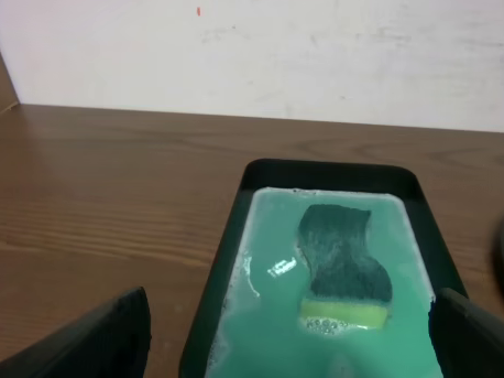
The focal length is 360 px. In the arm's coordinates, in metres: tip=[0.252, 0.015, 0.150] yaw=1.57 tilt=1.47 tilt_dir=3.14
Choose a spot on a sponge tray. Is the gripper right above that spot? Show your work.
Sponge tray: pixel (223, 256)
Going straight down, the gripper lands: below the image
Error right in the image ≈ -0.054 m
Error up in the image ≈ 0.171 m
Image right, in the arm's axes = (cos(yaw), sin(yaw)) = (cos(1.57), sin(1.57)) = (0.001, 1.000)
Image up, in the arm's axes = (-sin(yaw), cos(yaw)) = (-1.000, 0.001)
Move = error right × image right + error up × image up = -0.054 × (0.001, 1.000) + 0.171 × (-1.000, 0.001) = (-0.171, -0.054) m
New position = tip + move = (0.252, 0.015) + (-0.171, -0.054) = (0.081, -0.039) m
Distance to move = √((-0.171)² + (-0.054)²) = 0.179 m
Lined up (within 0.02 m)? 0.179 ≥ 0.02, so no
